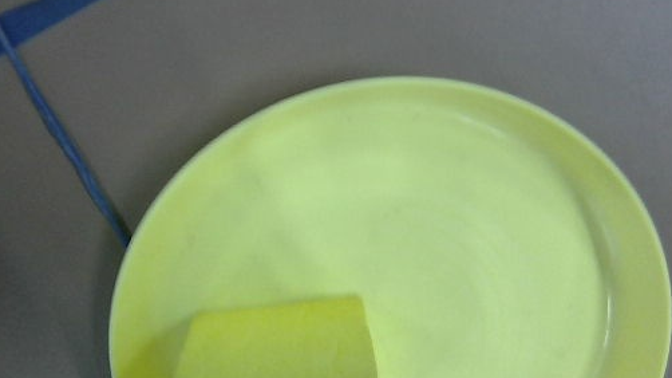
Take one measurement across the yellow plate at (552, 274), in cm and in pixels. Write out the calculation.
True size ≈ 19.2 cm
Opposite edges: (130, 248), (664, 364)
Apparent size = √((664 − 130)² + (364 − 248)²) = 546 px
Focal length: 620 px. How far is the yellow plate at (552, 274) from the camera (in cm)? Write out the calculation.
Distance = focal length × true size ÷ apparent size = 620 × 19.2 ÷ 546 = 21.8 cm
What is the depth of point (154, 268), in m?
0.21
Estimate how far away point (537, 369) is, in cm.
23.4
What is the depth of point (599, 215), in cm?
21.1
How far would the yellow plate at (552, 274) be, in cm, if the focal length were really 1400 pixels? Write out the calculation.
Distance = focal length × true size ÷ apparent size = 1400 × 19.2 ÷ 546 = 49.2 cm
